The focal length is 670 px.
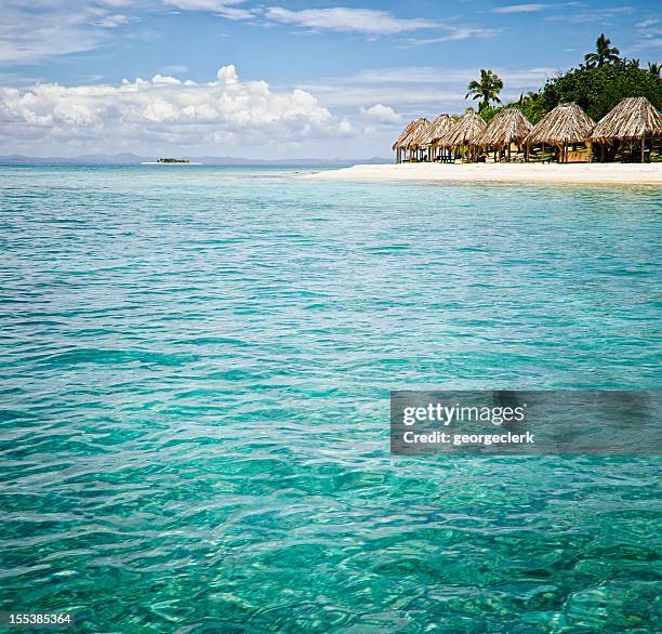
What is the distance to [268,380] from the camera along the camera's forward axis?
20.1ft

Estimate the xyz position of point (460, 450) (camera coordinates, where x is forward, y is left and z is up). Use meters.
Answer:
(4.69, -0.91, -0.94)

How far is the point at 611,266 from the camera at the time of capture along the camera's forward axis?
12266 mm

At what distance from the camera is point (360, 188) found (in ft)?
139

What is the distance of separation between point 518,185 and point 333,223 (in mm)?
21874

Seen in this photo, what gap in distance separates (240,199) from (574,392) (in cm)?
3058

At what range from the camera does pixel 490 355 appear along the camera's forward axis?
6.77 metres

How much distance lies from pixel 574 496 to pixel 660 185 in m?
36.5

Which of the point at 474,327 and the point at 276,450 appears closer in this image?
the point at 276,450

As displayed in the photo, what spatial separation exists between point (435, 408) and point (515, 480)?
1.35 m

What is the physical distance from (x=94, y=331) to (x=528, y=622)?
6141 mm

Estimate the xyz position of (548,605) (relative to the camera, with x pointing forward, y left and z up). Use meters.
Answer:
(3.05, -1.00, -1.32)

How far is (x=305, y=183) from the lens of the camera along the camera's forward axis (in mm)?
53219

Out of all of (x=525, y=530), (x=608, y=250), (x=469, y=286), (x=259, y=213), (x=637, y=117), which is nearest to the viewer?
(x=525, y=530)

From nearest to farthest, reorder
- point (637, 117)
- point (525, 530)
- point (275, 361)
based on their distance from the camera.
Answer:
point (525, 530) < point (275, 361) < point (637, 117)

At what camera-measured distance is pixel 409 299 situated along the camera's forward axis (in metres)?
9.63

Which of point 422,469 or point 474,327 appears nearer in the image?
point 422,469

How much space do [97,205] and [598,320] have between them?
26286 millimetres

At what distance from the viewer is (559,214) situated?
22.0 meters

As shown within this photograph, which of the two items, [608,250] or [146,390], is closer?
[146,390]

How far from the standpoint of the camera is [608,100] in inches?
2121

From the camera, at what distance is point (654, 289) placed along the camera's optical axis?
10.1 meters

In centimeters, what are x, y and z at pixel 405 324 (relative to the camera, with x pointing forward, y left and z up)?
(815, -91, -9)
